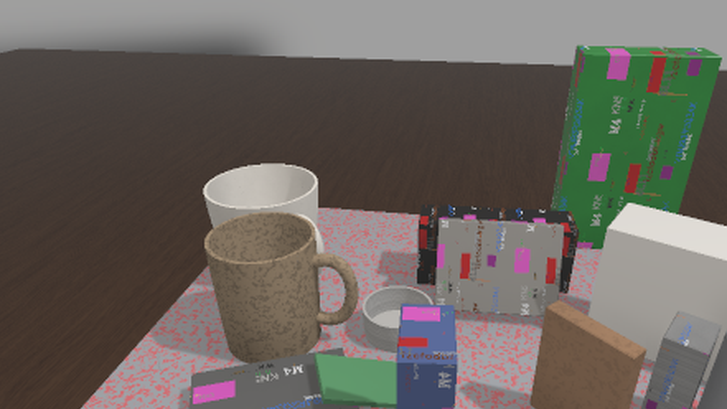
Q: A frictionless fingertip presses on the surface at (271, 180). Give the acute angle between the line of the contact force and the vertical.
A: 86 degrees.
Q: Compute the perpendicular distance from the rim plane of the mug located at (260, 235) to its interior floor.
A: 3.4 inches.
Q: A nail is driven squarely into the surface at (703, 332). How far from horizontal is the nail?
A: 90 degrees.
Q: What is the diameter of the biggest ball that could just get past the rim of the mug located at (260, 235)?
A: 2.9 inches.
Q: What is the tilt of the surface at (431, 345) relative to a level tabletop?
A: 0 degrees.
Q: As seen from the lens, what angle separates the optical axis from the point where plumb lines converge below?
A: 65 degrees.
